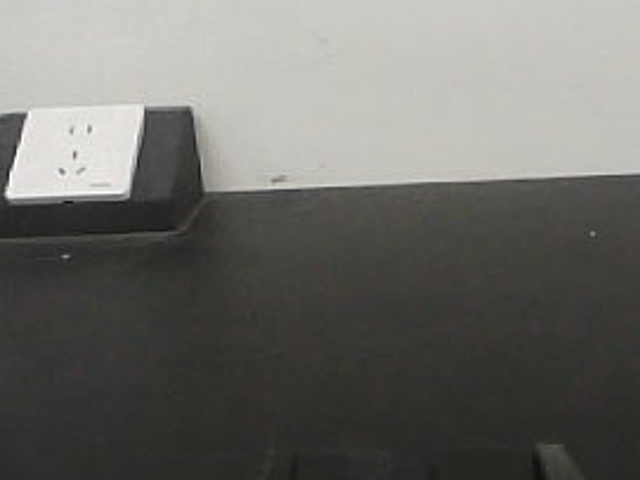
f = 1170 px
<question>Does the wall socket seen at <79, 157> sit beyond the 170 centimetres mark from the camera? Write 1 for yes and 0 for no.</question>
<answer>0</answer>
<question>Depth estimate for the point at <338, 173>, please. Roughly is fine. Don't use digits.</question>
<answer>Eighty-nine centimetres.</answer>
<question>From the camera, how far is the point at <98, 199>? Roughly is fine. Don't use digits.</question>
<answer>Eighty-two centimetres.</answer>
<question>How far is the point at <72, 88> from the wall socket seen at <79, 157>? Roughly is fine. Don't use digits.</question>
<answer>Seven centimetres.</answer>
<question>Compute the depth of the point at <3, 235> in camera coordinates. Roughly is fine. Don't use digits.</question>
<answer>Eighty-three centimetres.</answer>
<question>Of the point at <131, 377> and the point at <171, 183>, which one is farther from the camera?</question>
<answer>The point at <171, 183>.</answer>
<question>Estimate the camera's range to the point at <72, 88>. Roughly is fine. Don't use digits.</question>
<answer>Eighty-nine centimetres.</answer>
